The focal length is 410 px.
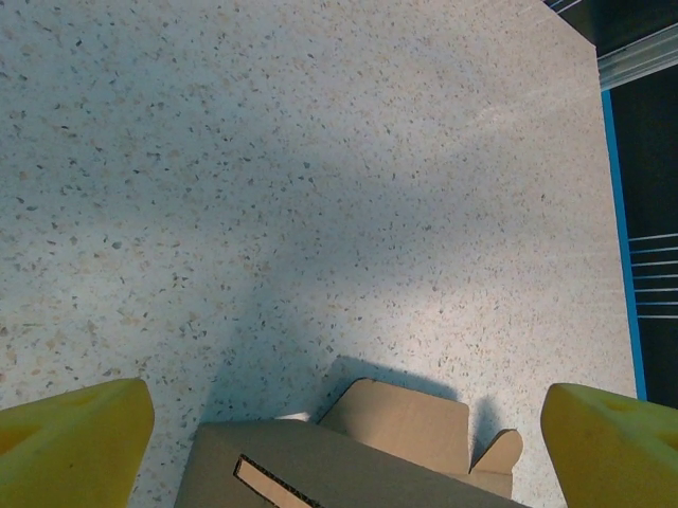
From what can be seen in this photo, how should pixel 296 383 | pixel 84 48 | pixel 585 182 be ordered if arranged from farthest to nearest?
1. pixel 585 182
2. pixel 296 383
3. pixel 84 48

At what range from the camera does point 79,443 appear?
7.1 centimetres

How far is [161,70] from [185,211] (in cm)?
6.7

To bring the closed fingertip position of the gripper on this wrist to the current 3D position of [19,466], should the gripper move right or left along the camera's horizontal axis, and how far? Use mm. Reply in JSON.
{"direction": "left", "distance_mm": 47}

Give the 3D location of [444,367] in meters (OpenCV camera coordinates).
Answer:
(0.075, 0.082, 0.294)

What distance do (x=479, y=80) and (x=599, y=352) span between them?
0.33m

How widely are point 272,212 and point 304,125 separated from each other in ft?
0.19

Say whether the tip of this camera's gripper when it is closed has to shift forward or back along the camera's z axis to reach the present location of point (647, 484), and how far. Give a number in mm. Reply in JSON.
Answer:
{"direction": "back", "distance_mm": 31}

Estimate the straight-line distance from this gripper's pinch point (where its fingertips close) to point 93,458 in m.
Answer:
0.05

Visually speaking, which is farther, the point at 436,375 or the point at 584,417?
the point at 436,375

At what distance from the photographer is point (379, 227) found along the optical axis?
0.27 meters

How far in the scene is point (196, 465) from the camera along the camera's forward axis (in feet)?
0.56

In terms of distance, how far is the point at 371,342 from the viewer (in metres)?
0.25

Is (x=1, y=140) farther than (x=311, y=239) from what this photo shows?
No

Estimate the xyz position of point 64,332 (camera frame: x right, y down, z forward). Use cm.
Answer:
(-10.5, 3.0, 15.7)

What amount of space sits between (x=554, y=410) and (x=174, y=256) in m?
0.16

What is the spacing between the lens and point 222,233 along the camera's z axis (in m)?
0.20

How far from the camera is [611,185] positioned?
1.825 feet

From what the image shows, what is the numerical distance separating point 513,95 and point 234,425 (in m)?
0.39

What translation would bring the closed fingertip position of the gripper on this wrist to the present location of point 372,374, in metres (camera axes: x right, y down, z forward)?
(0.019, 0.039, 0.158)

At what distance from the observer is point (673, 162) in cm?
56.8

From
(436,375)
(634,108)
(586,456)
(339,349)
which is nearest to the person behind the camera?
(586,456)

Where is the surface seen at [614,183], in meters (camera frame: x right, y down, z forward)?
(0.405, -0.102, 0.598)

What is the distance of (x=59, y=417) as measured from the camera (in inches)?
2.82

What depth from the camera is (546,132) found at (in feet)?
1.45

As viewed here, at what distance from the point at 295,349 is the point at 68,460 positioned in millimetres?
154

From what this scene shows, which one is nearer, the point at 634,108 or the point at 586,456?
the point at 586,456
